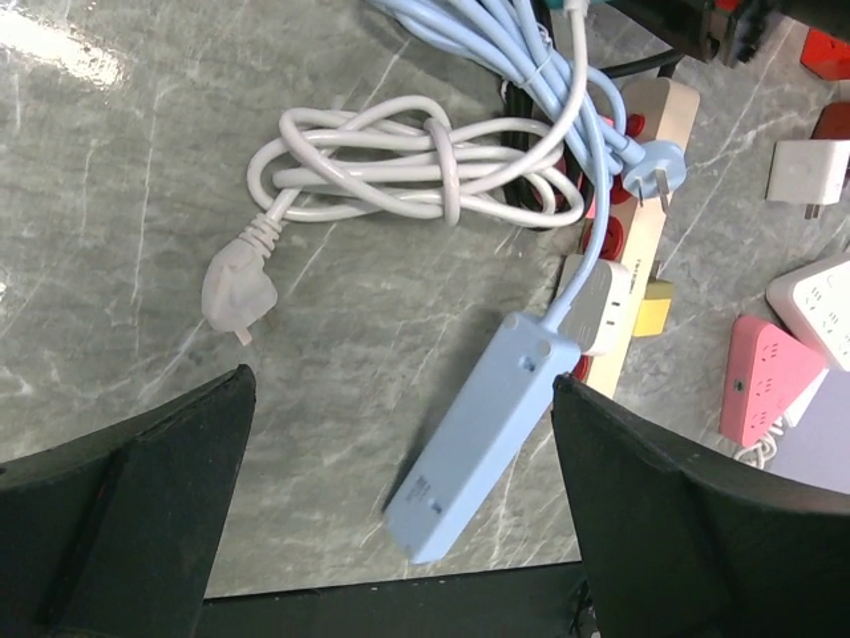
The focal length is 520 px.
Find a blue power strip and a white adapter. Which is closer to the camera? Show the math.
Blue power strip: pixel (502, 399), depth ~ 30.2 cm
White adapter: pixel (810, 298), depth ~ 55.2 cm
Depths: 30.2 < 55.2
Answer: blue power strip
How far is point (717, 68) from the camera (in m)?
0.419
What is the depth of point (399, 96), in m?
0.281
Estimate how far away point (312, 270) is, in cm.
28.3
